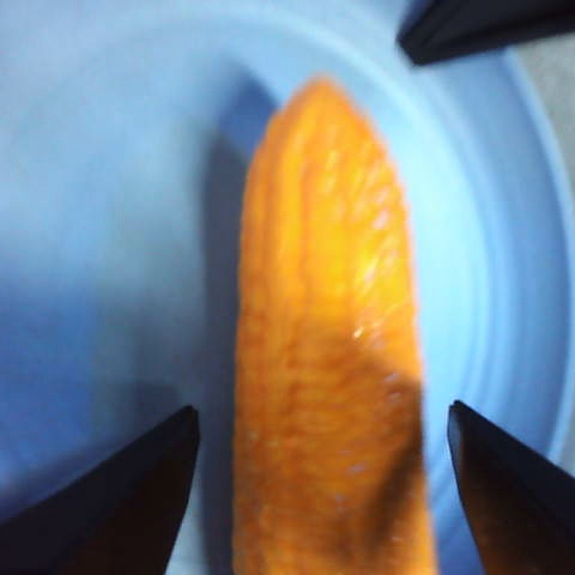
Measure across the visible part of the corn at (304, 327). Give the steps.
Physical span ≈ 4.2 cm
Edge pixels: (238, 327), (415, 327)
Span in the image = 415 − 238 = 177 px
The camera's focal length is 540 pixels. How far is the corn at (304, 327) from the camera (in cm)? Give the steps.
Distance from the camera = focal length × physical span / span in the image = 540 × 4.2 / 177 = 12.8 cm
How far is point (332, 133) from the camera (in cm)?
12.4
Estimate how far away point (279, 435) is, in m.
0.120
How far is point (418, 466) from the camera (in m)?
0.123
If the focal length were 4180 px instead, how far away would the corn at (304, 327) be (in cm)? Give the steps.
Distance from the camera = focal length × physical span / span in the image = 4180 × 4.2 / 177 = 99.2 cm
